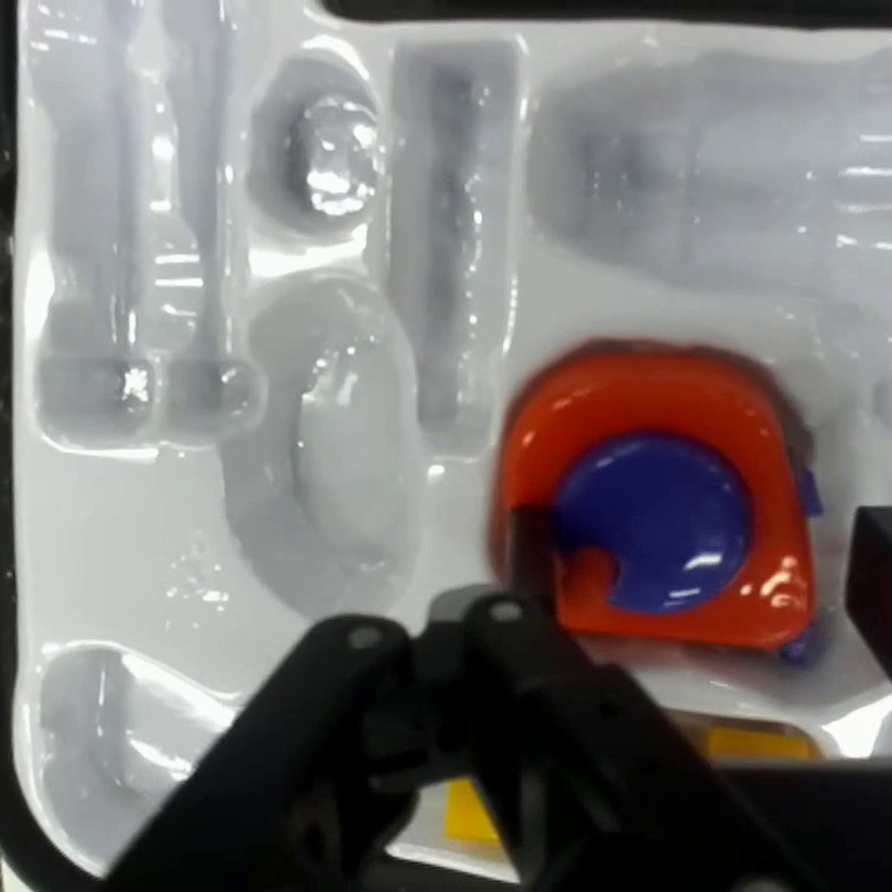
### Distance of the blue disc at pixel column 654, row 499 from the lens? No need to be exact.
16 centimetres

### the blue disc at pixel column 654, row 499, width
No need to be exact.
3 centimetres

